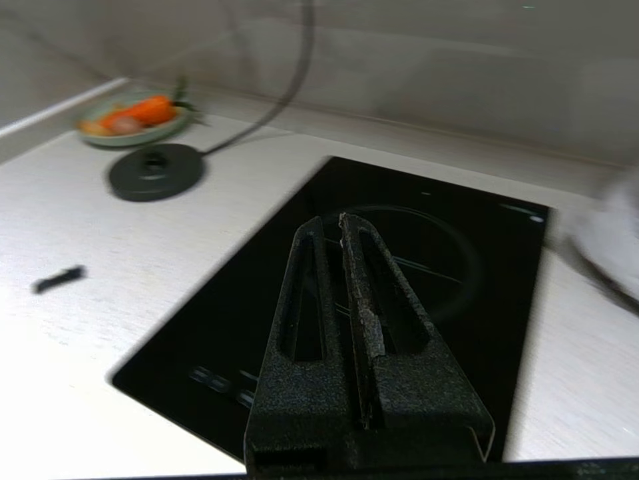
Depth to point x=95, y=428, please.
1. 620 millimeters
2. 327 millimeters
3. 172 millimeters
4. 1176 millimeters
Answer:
2
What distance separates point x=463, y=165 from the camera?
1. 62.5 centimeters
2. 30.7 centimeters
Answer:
1
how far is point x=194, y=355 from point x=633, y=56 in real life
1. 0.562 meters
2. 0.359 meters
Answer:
1
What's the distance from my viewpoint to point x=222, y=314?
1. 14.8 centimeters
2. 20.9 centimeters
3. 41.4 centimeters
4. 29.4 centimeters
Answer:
3
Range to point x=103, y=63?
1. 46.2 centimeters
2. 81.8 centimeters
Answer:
2
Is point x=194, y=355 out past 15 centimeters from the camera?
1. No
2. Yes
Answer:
2
